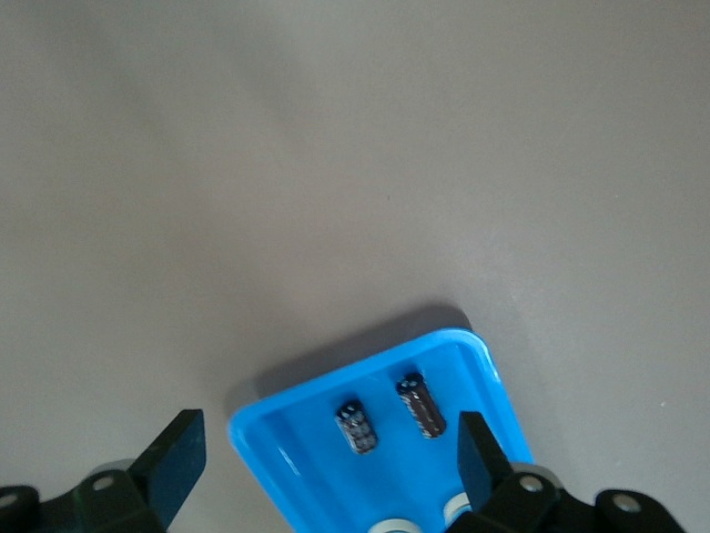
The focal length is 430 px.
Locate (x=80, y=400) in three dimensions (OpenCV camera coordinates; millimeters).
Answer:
(-287, 133, 439)

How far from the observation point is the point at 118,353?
1.381 feet

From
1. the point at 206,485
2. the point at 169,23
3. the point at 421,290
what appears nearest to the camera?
the point at 169,23

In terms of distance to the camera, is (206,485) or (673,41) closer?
(673,41)

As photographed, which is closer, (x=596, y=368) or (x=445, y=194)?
(x=445, y=194)

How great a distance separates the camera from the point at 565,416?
0.452 meters

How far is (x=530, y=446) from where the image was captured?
0.467m

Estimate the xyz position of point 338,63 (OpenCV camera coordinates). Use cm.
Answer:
(-1.5, -16.0, 33.0)

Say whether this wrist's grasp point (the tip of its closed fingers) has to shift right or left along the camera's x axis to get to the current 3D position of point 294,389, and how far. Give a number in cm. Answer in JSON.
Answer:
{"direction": "left", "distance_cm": 4.9}

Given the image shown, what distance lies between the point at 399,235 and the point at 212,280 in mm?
176

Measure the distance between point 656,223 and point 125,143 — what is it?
0.460 metres

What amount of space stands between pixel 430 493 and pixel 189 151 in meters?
0.437

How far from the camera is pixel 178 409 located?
0.445 m

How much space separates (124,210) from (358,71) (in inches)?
9.06

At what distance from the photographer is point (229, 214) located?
372 millimetres

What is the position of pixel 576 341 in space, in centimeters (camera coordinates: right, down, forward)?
(21.4, 6.9, 42.0)

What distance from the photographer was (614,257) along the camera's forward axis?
1.274 ft

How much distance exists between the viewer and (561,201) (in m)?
0.370

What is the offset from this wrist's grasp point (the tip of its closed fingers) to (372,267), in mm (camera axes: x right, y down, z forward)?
(23, -66, 226)

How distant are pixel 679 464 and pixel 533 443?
0.172 m

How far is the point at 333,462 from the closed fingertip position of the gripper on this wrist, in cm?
33.8

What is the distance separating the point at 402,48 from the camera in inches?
12.87

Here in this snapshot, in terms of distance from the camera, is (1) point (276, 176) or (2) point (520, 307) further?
(2) point (520, 307)

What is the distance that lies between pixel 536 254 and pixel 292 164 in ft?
0.754

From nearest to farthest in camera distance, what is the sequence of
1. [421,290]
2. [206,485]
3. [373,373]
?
[421,290]
[373,373]
[206,485]

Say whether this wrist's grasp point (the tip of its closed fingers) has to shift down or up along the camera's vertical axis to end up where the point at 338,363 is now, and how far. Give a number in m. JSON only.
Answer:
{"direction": "down", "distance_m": 0.029}

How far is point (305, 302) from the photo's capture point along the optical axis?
403 mm
